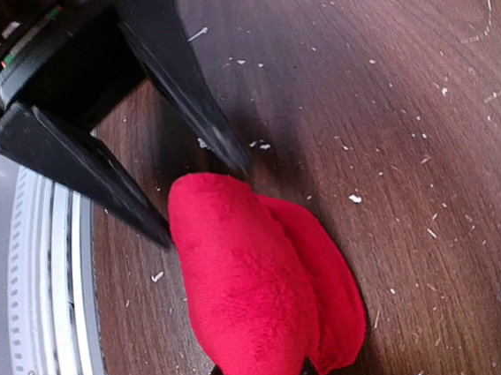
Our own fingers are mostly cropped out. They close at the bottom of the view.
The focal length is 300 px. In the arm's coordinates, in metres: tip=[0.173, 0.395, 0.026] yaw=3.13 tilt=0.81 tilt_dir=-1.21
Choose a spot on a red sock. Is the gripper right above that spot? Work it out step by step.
Red sock: at (275, 299)
Where the gripper would land: (282, 361)
Offset right in the picture ≈ 0.013 m (as if seen from straight overhead; perspective puts the point's pixel left of the landing spot)
Offset up in the picture ≈ 0.024 m
Picture right, in the arm's axes = (cos(yaw), sin(yaw)) = (cos(3.13), sin(3.13)) = (-1.000, 0.012)
Picture up, in the arm's axes = (-sin(yaw), cos(yaw)) = (-0.012, -1.000)
Move = offset right * picture right + offset up * picture up = 0.013 * (-1.000, 0.012) + 0.024 * (-0.012, -1.000) = (-0.013, -0.024) m
Target = tip + move = (0.173, 0.395) + (-0.013, -0.024) = (0.160, 0.371) m
Distance to move = sqrt((-0.013)^2 + (-0.024)^2) = 0.027 m
Lined up (within 0.02 m)? 0.027 >= 0.02, so no
